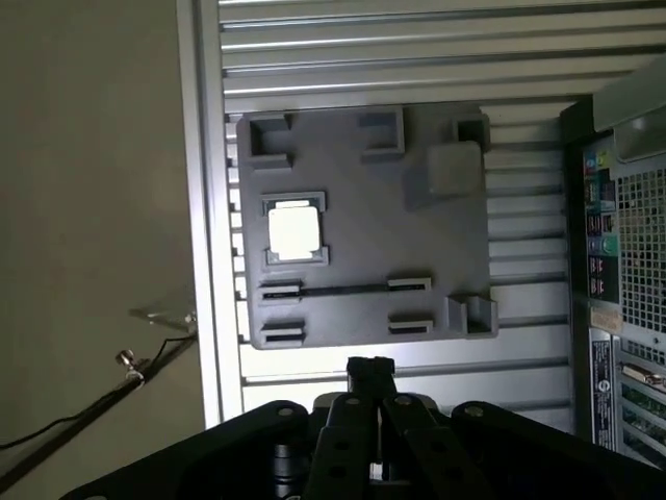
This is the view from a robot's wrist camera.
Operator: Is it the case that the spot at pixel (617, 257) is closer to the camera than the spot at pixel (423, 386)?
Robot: yes
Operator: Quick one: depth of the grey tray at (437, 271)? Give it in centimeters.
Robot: 35.9 cm
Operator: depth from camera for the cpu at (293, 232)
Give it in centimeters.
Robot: 34.2 cm
